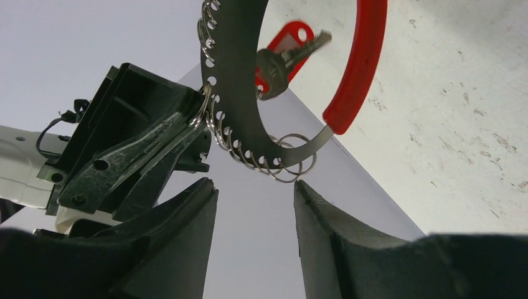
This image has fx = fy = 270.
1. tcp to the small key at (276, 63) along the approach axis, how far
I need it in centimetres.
5.2 centimeters
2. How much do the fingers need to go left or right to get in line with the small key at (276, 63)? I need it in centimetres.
1.2 centimeters to the right
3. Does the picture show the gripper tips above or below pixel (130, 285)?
above
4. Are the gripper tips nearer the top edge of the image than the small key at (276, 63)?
no
